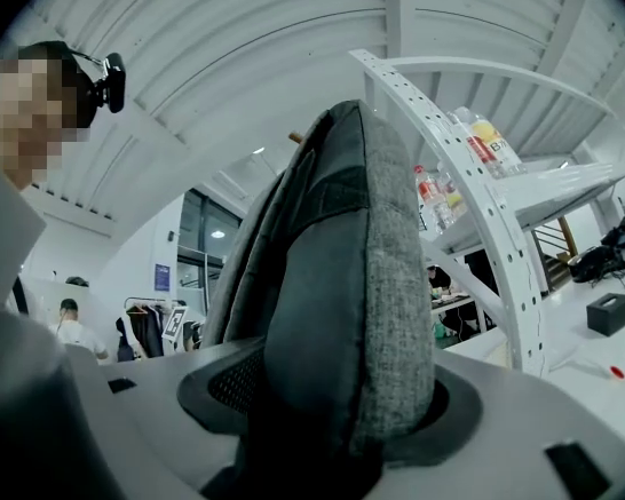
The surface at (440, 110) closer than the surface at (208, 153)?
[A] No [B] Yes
[B]
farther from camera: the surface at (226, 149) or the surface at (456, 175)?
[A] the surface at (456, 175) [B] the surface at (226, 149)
[B]
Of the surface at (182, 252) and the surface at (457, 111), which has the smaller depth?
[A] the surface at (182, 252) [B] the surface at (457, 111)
[B]
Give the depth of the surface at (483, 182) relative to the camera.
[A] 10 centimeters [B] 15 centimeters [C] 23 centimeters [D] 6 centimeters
[B]
